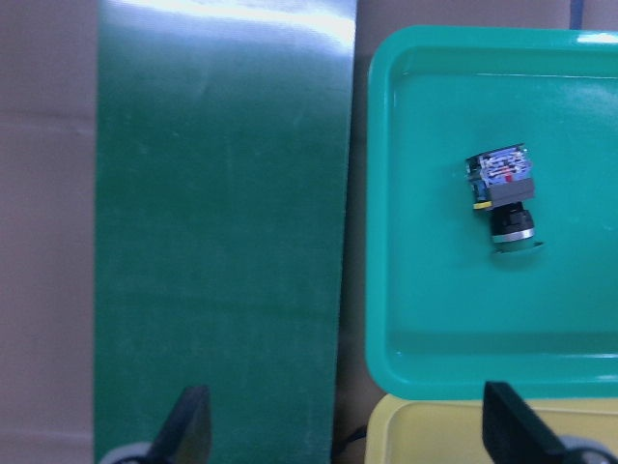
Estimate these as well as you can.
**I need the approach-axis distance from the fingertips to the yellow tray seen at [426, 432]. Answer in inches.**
About 7 in, forward only.

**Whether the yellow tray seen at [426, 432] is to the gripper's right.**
Yes

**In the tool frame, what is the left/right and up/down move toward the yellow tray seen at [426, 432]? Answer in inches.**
The gripper should go 3 in to the right and 5 in down.

